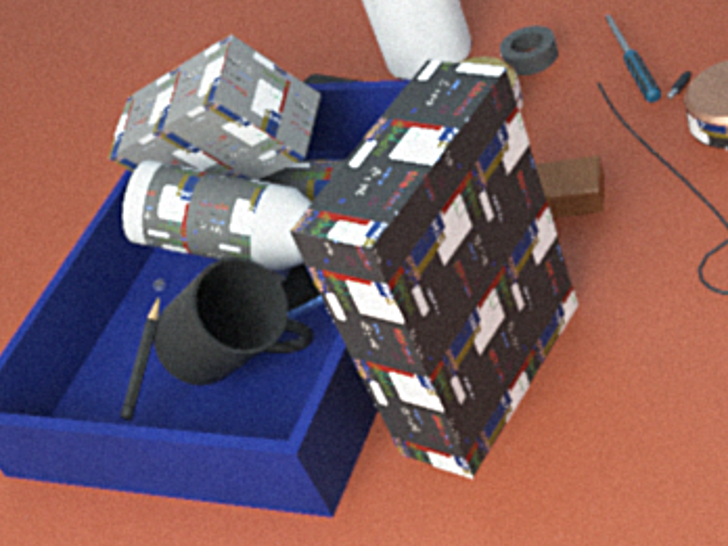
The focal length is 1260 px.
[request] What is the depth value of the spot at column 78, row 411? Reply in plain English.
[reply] Roughly 41.3in.
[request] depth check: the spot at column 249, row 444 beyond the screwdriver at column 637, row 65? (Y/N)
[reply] N
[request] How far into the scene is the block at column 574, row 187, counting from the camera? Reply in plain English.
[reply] 39.8in from the camera.
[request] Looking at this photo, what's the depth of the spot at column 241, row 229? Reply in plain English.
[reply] I'd say 39.1in.
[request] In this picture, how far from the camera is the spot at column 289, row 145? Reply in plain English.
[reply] Its depth is about 40.5in.
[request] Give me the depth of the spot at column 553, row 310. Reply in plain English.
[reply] Roughly 36.3in from the viewpoint.
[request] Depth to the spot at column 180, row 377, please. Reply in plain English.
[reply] Its depth is about 39.2in.
